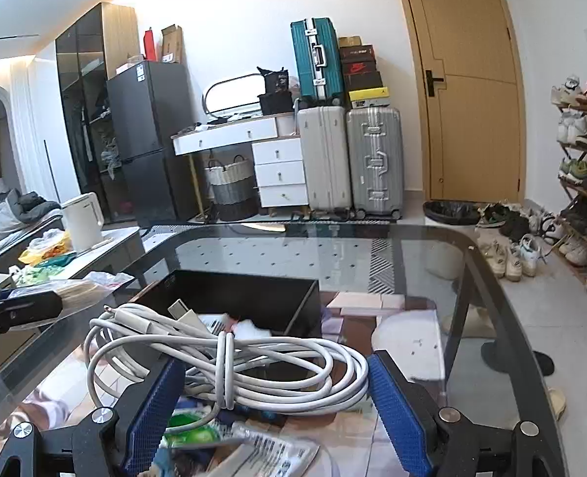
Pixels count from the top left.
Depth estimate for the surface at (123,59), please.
2082 mm

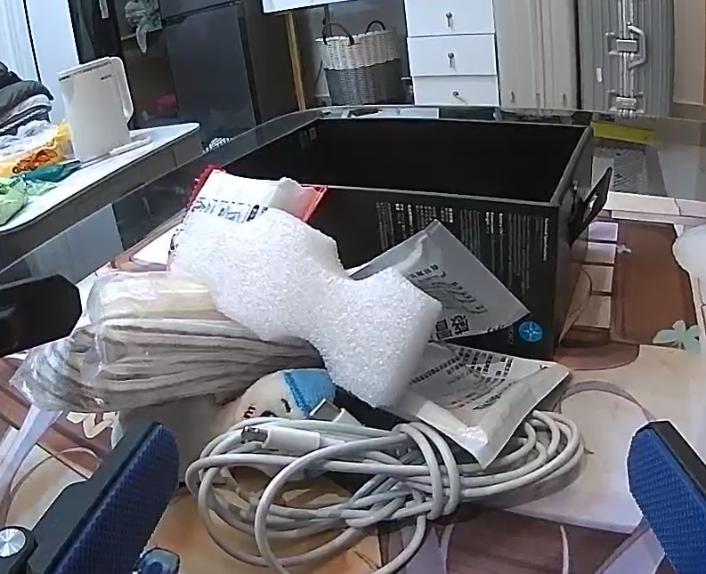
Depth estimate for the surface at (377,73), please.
2118 mm

